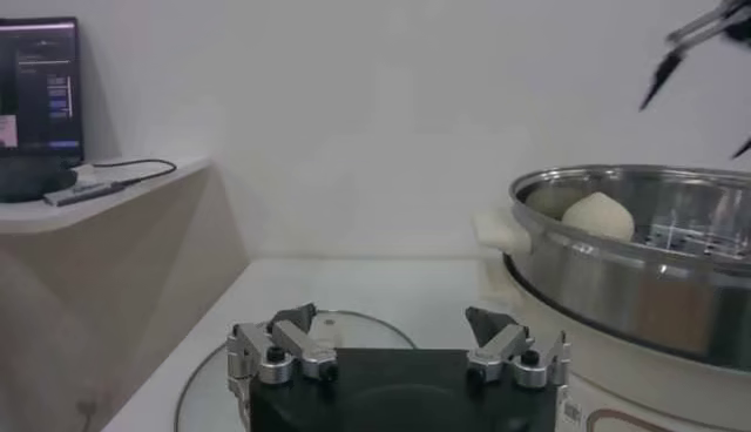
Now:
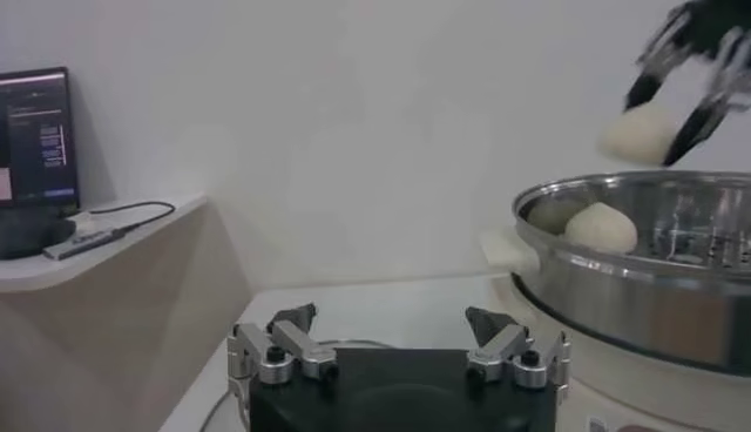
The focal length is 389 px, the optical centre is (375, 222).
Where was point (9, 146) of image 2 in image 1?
[16, 93]
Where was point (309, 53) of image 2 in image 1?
[322, 21]
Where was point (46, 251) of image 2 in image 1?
[45, 197]
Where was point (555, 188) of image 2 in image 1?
[556, 175]
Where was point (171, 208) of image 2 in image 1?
[173, 167]
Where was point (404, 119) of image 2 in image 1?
[413, 96]
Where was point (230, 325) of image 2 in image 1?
[225, 290]
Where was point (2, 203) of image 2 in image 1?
[8, 150]
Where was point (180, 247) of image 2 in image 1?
[180, 208]
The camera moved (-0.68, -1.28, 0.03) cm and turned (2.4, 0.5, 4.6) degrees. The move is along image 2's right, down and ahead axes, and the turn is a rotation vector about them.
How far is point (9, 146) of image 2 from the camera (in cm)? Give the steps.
In image 1: (16, 93)
Lens distortion: small
Without the rotation = (16, 93) rotated by (-2.4, -0.5, -4.6) degrees = (5, 139)
Shift in y = 139 − 146 = -7 px, too small to triangulate
Depth ≈ 71.3 cm
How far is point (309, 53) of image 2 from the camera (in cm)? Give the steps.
In image 1: (322, 21)
Lens distortion: small
Without the rotation = (322, 21) rotated by (-2.4, -0.5, -4.6) degrees = (305, 46)
Shift in y = 46 − 53 = -7 px, too small to triangulate
Depth ≈ 67.4 cm
